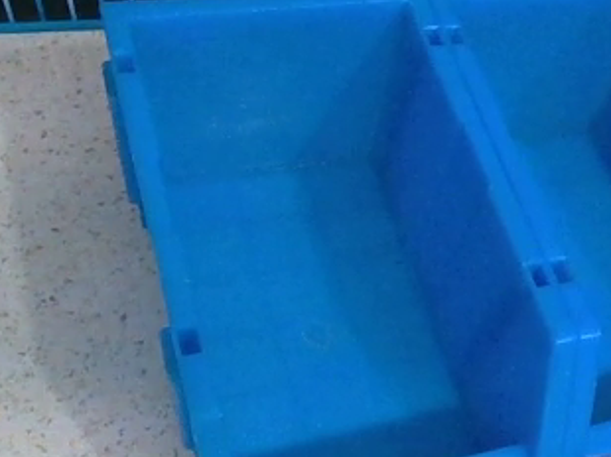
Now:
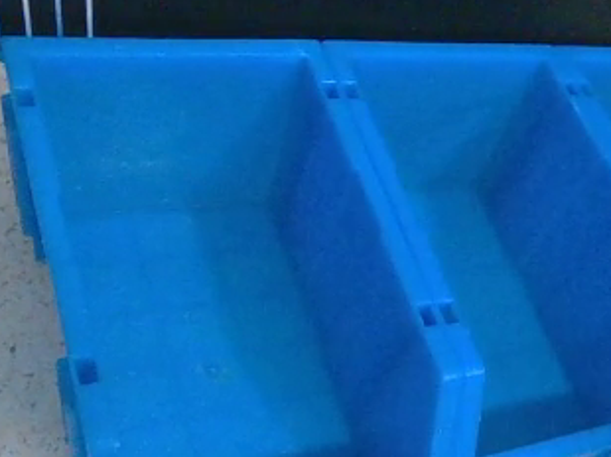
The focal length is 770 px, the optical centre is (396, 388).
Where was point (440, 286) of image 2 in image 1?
[552, 243]
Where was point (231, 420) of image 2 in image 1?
[336, 385]
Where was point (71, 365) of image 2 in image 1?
[174, 336]
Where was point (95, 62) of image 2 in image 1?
[194, 21]
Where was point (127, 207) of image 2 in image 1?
[229, 171]
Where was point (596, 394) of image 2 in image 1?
out of view
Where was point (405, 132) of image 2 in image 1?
[513, 78]
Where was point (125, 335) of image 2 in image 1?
[230, 301]
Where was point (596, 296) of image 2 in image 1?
out of view
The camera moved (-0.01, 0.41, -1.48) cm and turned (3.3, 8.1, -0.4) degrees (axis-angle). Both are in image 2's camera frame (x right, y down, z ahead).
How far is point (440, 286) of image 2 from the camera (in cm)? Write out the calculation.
Match in image 1: (552, 243)
Lens distortion: small
Corrected for the turn = (552, 243) rotated by (-3.3, -8.1, 0.4) degrees = (441, 291)
Disparity in y = 291 − 286 = 5 px, too small to triangulate
Depth ≈ 34.5 cm
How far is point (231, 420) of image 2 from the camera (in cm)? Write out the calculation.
Match in image 1: (336, 385)
Lens distortion: small
Corrected for the turn = (336, 385) rotated by (-3.3, -8.1, 0.4) degrees = (224, 429)
Disparity in y = 429 − 420 = 9 px, too small to triangulate
Depth ≈ 40.3 cm
